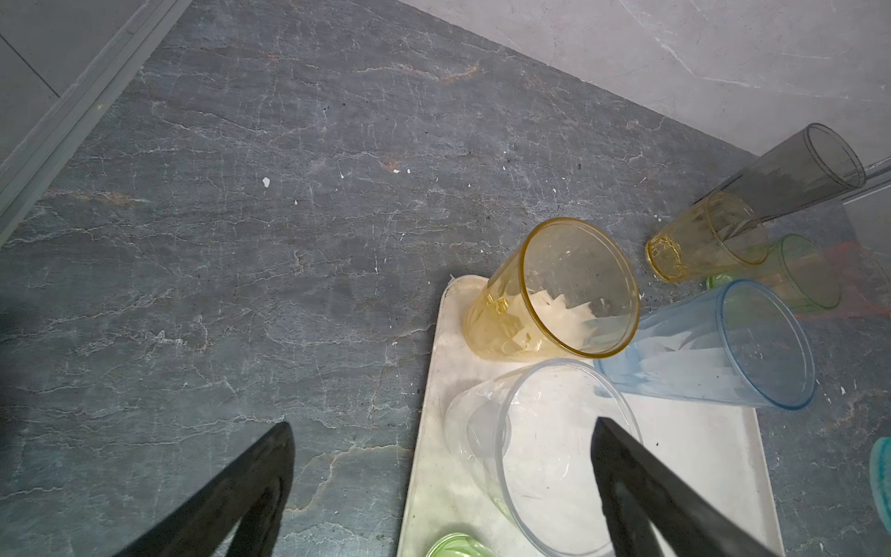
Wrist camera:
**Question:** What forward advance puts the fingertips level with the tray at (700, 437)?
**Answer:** ~15.9 cm

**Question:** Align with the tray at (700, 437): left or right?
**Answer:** right

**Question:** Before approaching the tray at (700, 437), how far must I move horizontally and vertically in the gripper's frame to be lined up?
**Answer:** right by 27.6 cm, down by 21.8 cm

